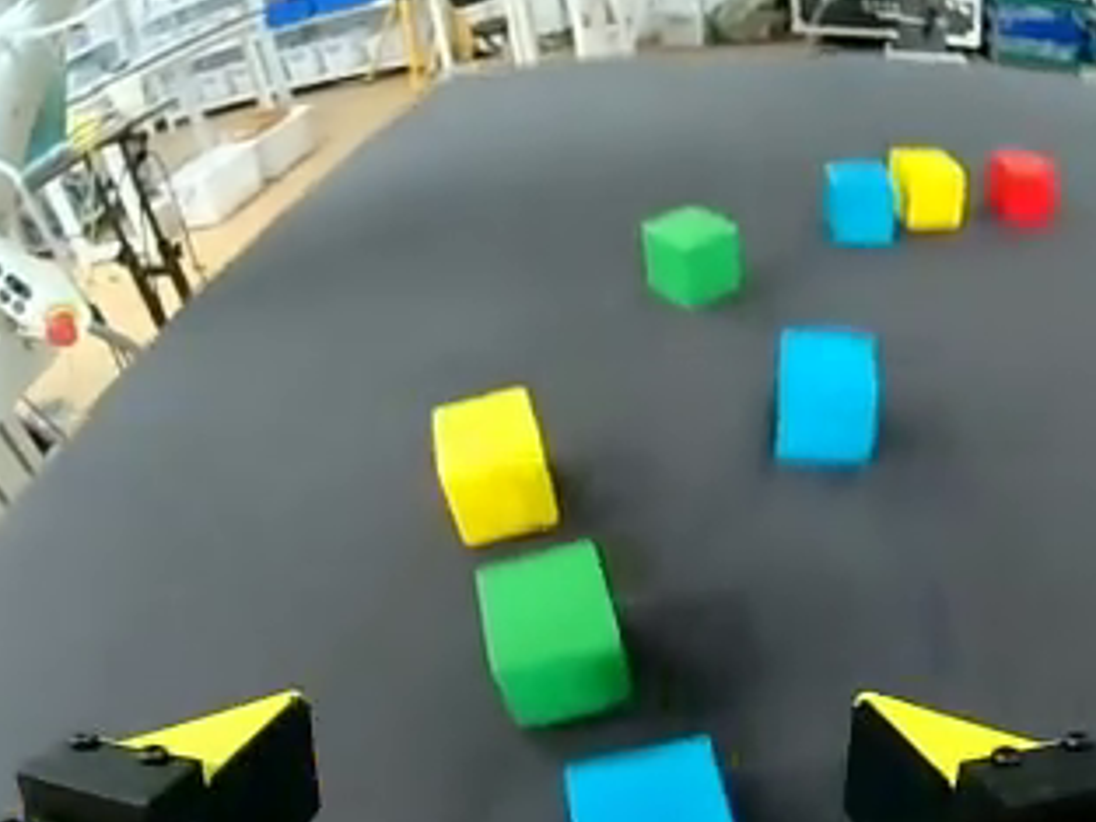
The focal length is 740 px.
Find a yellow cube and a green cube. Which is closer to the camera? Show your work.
Yellow cube: at (495, 473), depth ≈ 20.6 cm
Green cube: at (551, 613), depth ≈ 16.4 cm
Comparison: 16.4 < 20.6
Answer: green cube
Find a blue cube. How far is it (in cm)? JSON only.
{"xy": [649, 813], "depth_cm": 12.7}
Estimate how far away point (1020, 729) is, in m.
0.153
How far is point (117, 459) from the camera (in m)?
0.281
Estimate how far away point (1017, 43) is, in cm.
305.7
